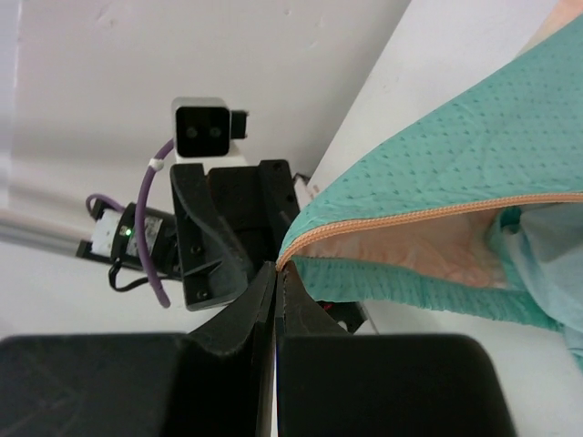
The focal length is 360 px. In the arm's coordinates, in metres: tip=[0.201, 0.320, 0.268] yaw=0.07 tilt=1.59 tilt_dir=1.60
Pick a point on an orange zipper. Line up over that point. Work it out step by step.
Orange zipper: at (347, 227)
Spot straight below the gripper: right of the picture
Offset right in the picture ≈ 0.033 m (measured in the arm's xy plane; from this camera angle, the point appears left of the landing spot)
Offset up in the picture ≈ 0.001 m
Picture right, in the arm's axes = (cos(yaw), sin(yaw)) = (cos(0.07), sin(0.07)) = (0.998, 0.070)
Picture up, in the arm's axes = (-sin(yaw), cos(yaw)) = (-0.070, 0.998)
Move = offset right × picture right + offset up × picture up = 0.033 × (0.998, 0.070) + 0.001 × (-0.070, 0.998) = (0.033, 0.003) m
New position = tip + move = (0.201, 0.320) + (0.033, 0.003) = (0.234, 0.323) m
Length of the move = √(0.033² + 0.003²) = 0.033 m
Already lined up (within 0.02 m)? 0.033 ≥ 0.02, so no
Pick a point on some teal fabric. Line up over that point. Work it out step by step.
Teal fabric: at (506, 138)
Spot straight below the gripper: right of the picture
Offset right in the picture ≈ 0.077 m (measured in the arm's xy plane; from this camera angle, the point appears left of the landing spot)
Offset up in the picture ≈ 0.050 m
Picture right, in the arm's axes = (cos(yaw), sin(yaw)) = (cos(0.07), sin(0.07)) = (0.998, 0.070)
Picture up, in the arm's axes = (-sin(yaw), cos(yaw)) = (-0.070, 0.998)
Move = offset right × picture right + offset up × picture up = 0.077 × (0.998, 0.070) + 0.050 × (-0.070, 0.998) = (0.073, 0.055) m
New position = tip + move = (0.201, 0.320) + (0.073, 0.055) = (0.274, 0.375) m
Length of the move = √(0.073² + 0.055²) = 0.091 m
Already lined up (within 0.02 m)? 0.091 ≥ 0.02, so no
